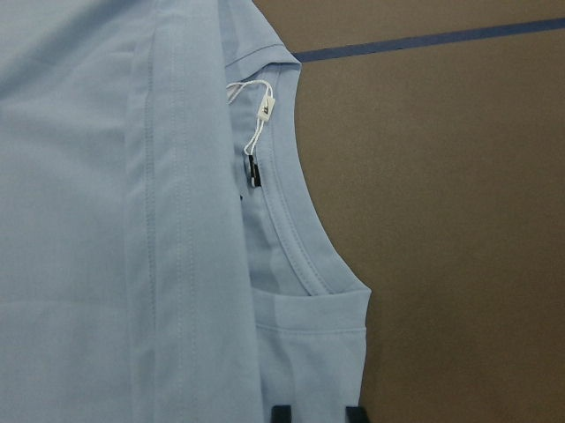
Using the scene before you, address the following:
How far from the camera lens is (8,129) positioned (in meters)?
0.265

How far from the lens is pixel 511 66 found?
0.889ft

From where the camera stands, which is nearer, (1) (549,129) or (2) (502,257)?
(2) (502,257)

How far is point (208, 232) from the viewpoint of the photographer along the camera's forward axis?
214 millimetres

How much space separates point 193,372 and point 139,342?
0.113 ft

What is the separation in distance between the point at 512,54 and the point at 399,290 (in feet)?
0.621

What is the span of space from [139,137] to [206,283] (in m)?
0.111

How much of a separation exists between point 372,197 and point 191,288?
0.360ft

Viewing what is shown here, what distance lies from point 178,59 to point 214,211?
0.431 feet

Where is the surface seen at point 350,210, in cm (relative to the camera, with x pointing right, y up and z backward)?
(3.7, 0.0, -22.7)

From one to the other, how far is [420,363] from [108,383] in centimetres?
14.6

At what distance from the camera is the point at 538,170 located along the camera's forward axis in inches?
9.19

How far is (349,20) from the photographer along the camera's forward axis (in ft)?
0.983

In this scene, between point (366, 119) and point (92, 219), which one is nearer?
point (92, 219)

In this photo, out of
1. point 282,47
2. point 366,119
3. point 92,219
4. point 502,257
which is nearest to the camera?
point 502,257

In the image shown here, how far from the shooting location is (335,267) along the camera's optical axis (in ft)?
0.691

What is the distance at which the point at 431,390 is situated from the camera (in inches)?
7.22

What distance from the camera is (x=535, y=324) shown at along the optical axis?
19.4 centimetres

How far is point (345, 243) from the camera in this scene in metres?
0.218

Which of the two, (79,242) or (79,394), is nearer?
(79,394)

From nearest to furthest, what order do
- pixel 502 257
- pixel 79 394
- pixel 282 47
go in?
pixel 79 394
pixel 502 257
pixel 282 47

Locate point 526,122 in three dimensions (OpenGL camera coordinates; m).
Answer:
(0.149, 0.054, -0.250)

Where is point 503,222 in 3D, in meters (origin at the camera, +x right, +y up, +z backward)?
(0.118, -0.007, -0.219)
